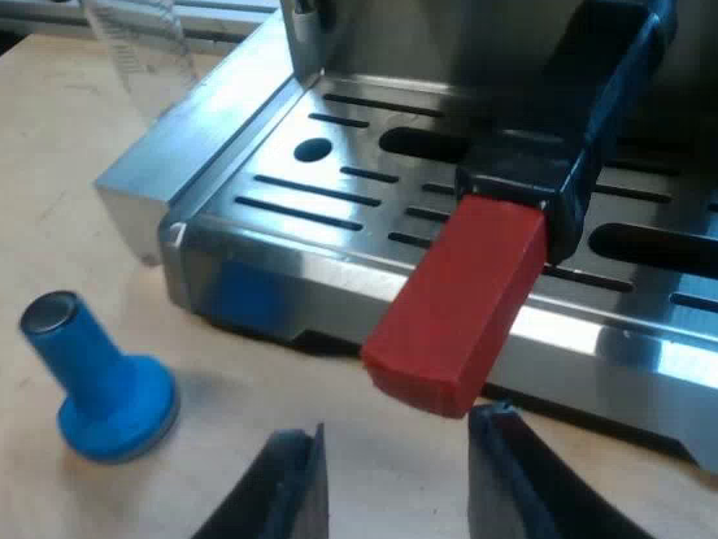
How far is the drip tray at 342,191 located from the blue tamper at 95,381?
approximately 12.8 cm
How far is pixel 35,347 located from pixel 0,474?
approximately 8.0 cm
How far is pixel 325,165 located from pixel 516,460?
approximately 27.8 cm
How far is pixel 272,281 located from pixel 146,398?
approximately 7.4 cm
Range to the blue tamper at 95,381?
approximately 32.2 cm
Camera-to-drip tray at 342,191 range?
approximately 34.4 cm
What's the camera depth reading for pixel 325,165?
approximately 35.9 cm
